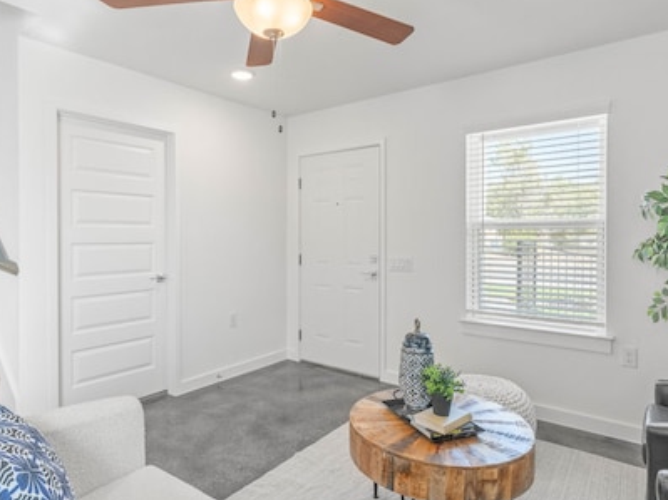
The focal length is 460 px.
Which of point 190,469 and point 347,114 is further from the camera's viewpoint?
point 347,114

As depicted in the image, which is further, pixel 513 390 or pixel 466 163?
pixel 466 163

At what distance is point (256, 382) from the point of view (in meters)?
4.07

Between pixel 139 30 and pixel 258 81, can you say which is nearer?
pixel 139 30

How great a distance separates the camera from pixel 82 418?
1.60m

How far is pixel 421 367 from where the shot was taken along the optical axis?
2083 millimetres

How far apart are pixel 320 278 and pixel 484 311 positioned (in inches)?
63.8

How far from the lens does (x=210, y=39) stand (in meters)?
2.83

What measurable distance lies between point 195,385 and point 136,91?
2.39 meters

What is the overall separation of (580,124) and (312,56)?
6.14 feet

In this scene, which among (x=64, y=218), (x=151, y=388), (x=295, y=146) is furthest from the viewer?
(x=295, y=146)

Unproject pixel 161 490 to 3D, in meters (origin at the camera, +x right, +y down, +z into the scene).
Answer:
(-0.58, 0.81, 1.57)

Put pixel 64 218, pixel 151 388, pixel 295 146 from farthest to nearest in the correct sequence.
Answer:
pixel 295 146 > pixel 151 388 > pixel 64 218

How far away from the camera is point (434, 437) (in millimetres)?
1871

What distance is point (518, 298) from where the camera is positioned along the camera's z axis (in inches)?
136

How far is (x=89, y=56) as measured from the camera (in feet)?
10.2

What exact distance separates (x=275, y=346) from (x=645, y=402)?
3.06 metres

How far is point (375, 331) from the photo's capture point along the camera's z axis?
419cm

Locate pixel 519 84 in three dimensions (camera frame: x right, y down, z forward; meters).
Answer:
(1.34, -1.20, 3.35)

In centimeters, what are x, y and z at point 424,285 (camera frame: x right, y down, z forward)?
(74, 29, 387)

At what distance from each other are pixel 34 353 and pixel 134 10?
2171 millimetres

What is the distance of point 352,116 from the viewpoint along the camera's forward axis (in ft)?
13.9

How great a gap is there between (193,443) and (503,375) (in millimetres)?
2220
